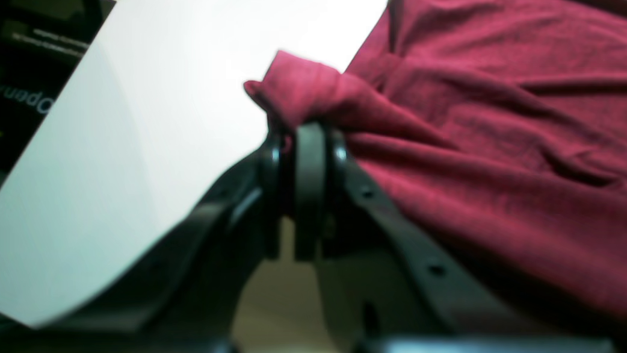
Estimate the distance from the camera to the surface at (224,76). In millimetres, please. Answer: 242mm
How far apart are the surface at (224,76) and the table seen at (156,94) in real space, point to point? In millimetres, please. Answer: 53mm
What depth does the camera see the table seen at (156,94) at? In millimetres, please. Answer: 238mm
What's the depth of the surface at (149,123) in this frame? In millimetres, please. Answer: 230mm
